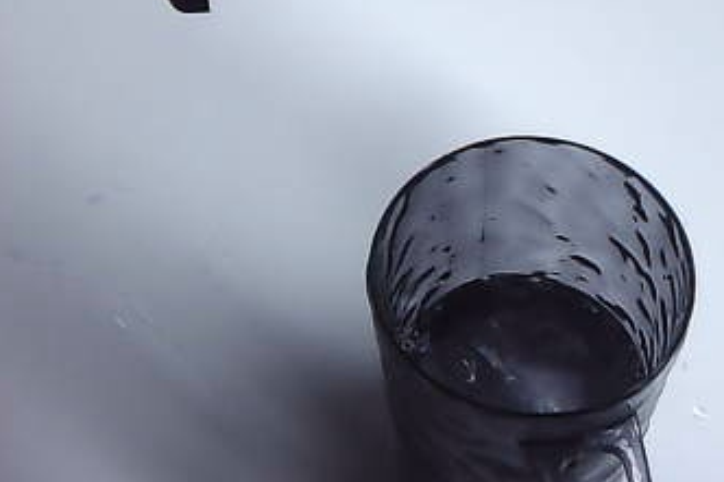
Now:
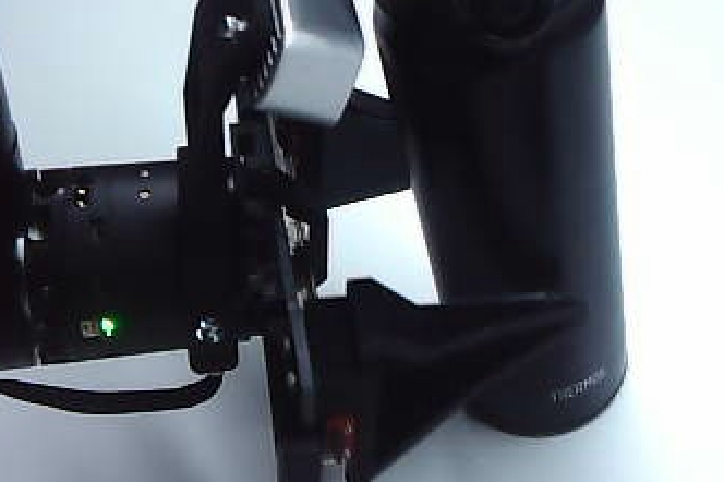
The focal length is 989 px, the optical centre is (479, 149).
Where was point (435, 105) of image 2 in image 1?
moved
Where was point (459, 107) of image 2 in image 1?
moved
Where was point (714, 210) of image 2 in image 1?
out of view
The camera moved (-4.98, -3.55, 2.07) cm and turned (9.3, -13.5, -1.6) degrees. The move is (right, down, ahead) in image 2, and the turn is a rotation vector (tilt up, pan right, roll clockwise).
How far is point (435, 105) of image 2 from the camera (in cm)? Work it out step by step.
Match in image 1: it moved, so can't triangulate
Depth by eye ≈ 26.4 cm
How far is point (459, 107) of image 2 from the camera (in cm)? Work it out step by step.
Match in image 1: it moved, so can't triangulate
Depth by eye ≈ 26.0 cm
